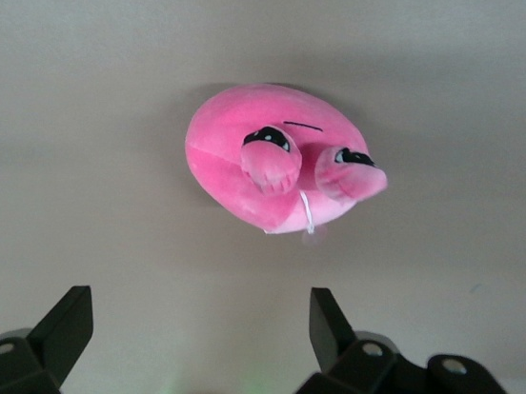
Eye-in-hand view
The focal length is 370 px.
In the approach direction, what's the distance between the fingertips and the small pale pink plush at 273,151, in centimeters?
10 cm
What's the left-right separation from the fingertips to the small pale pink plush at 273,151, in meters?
right 0.04 m
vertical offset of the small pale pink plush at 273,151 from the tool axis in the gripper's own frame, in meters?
up 0.07 m
